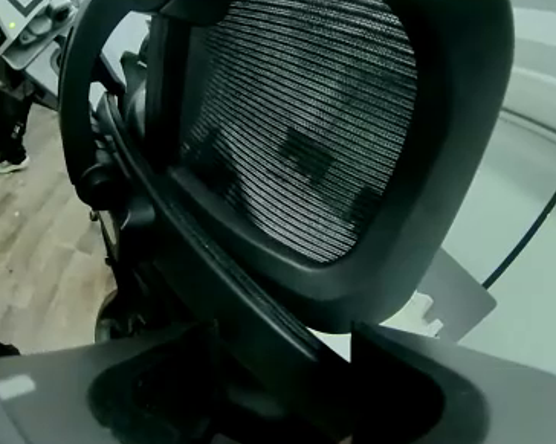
Query: Would point x=472, y=312 be farther from the viewpoint than point x=491, y=197?
Result: no
Query: Which sits closer to the camera, point x=495, y=217 or point x=90, y=266, in this frame?
Result: Point x=495, y=217, I think.
Query: Estimate the distance from the camera to point x=500, y=209. Use cm.
Result: 78.2cm.
Query: How far apart, point to point, are point x=462, y=240 and point x=472, y=197 in cm?
Result: That's roughly 21.6cm.
